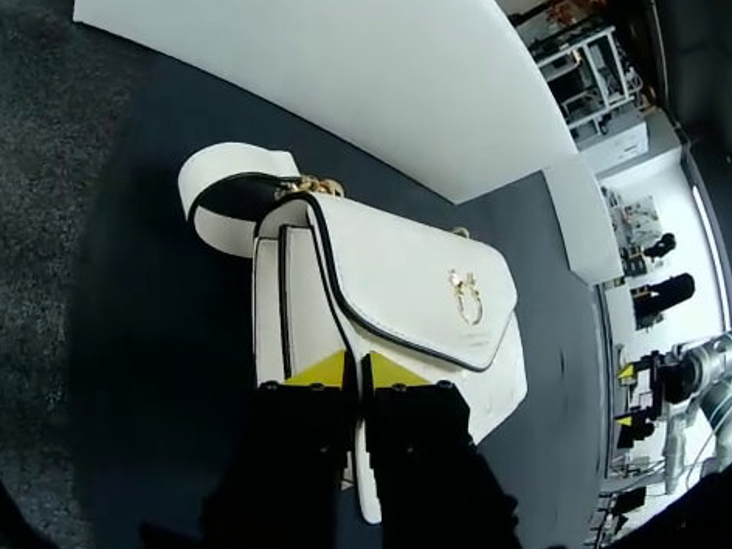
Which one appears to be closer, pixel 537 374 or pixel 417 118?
pixel 417 118

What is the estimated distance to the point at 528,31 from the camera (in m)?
2.348

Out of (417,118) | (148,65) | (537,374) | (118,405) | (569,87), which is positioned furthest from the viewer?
(569,87)

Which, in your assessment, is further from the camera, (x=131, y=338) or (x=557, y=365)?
(x=557, y=365)

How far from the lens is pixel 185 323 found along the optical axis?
5.29 inches

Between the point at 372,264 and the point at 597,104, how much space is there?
4.919m

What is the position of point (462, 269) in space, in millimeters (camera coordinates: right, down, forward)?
(54, -2, 178)

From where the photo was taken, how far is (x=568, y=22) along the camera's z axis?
6.443ft

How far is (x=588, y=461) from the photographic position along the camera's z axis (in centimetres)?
64.8

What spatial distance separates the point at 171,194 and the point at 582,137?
5296 mm

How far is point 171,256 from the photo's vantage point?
136 millimetres

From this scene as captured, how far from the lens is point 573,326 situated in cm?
64.0

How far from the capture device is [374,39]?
0.149m

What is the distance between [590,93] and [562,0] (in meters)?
1.499

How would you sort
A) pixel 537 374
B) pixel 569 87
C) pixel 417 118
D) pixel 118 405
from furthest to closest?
pixel 569 87 → pixel 537 374 → pixel 417 118 → pixel 118 405

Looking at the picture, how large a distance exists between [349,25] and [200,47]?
9.1cm

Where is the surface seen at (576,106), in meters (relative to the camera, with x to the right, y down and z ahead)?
(2.858, -2.149, 3.301)

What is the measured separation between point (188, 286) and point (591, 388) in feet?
3.259

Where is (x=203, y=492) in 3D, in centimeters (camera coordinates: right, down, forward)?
(-7.5, 10.7, 11.7)

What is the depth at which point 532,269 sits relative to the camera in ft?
1.599

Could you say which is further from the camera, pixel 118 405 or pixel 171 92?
pixel 171 92

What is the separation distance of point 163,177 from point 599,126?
535.7 centimetres

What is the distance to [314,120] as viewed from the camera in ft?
0.700
